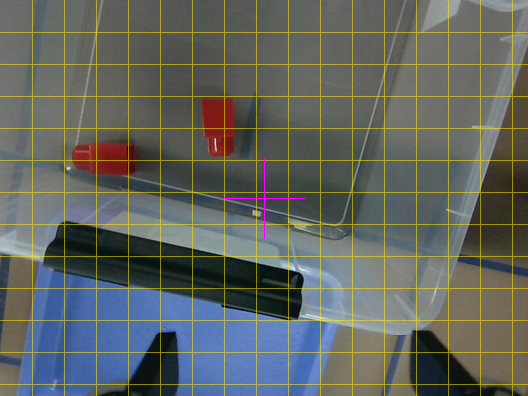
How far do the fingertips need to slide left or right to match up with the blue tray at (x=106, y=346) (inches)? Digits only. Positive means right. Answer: -8.0
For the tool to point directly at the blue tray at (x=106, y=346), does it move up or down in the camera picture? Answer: down
